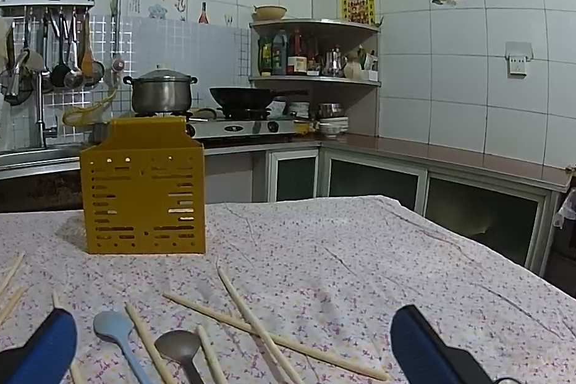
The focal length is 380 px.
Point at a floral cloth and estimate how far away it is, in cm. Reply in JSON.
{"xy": [416, 261], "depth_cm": 42.3}
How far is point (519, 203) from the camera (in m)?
1.033
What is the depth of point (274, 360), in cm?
26.5
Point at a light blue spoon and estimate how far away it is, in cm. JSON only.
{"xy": [141, 376], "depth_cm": 24.3}
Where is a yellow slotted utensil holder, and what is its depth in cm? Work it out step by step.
Position in the image: (144, 196)
Opposite edges: (81, 185), (204, 185)
Apparent size = 204 - 81 = 123 px
Real size ≈ 15.1 cm
Depth = focal length * real size / apparent size = 380 * 15.1 / 123 = 46.7 cm
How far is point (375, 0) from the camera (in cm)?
191.4
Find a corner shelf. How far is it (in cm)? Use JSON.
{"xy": [314, 51], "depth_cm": 206.5}
